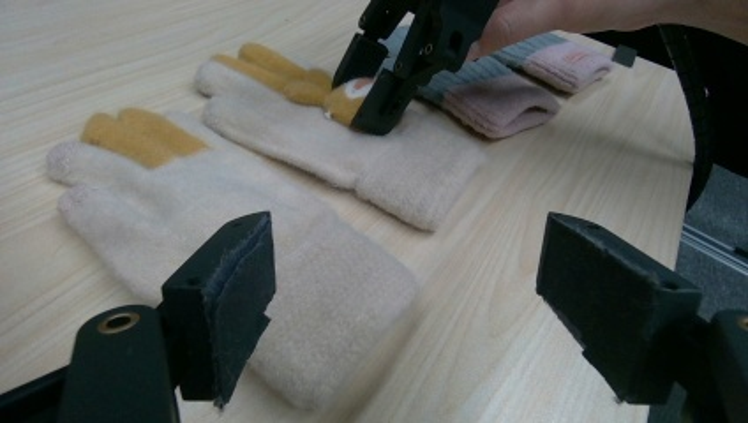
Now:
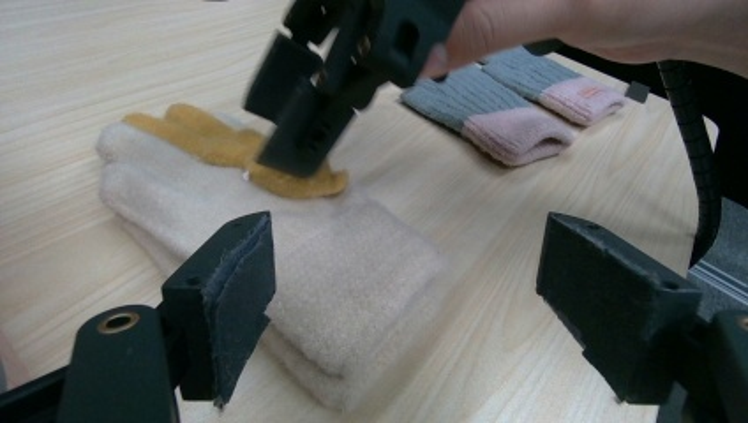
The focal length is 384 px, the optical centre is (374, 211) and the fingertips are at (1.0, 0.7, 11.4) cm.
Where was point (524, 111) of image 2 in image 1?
[507, 81]
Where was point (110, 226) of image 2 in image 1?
[52, 224]
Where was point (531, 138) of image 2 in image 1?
[515, 108]
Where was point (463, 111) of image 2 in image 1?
[442, 83]
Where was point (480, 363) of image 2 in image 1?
[465, 352]
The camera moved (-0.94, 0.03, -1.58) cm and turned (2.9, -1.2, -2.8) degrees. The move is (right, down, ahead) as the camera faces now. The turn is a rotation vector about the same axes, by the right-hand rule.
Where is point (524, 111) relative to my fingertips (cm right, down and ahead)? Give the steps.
Same point in image 1: (507, 81)
Lens distortion: small
With the camera's turn undone = (507, 81) rotated by (-2.9, 1.2, 2.8) degrees = (520, 108)
Parallax in x = 520 − 524 = -4 px, too small to triangulate
Estimated depth ≈ 31.3 cm
Right of the camera = (x − centre x) × depth ÷ focal length = (524 − 374) × 31.3 ÷ 384 = 12.2 cm
Down from the camera = (y − centre y) × depth ÷ focal length = (111 − 211) × 31.3 ÷ 384 = -8.2 cm
Offset = (right, down, depth) − fingertips = (12.2, -8.2, 31.3) − (1.0, 0.7, 11.4) = (11.2, -8.9, 19.9) cm
Between the fingers? no
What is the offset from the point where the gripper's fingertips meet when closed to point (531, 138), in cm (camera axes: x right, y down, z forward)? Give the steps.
Same point in image 1: (515, 108)
Lens distortion: small
With the camera's turn undone = (515, 108) rotated by (-2.9, 1.2, 2.8) degrees = (527, 135)
Parallax in x = 527 − 531 = -4 px, too small to triangulate
Estimated depth ≈ 27.2 cm
Right of the camera = (x − centre x) × depth ÷ focal length = (531 − 374) × 27.2 ÷ 384 = 11.1 cm
Down from the camera = (y − centre y) × depth ÷ focal length = (138 − 211) × 27.2 ÷ 384 = -5.2 cm
Offset = (right, down, depth) − fingertips = (11.1, -5.2, 27.2) − (1.0, 0.7, 11.4) = (10.1, -5.9, 15.8) cm
Between the fingers? no
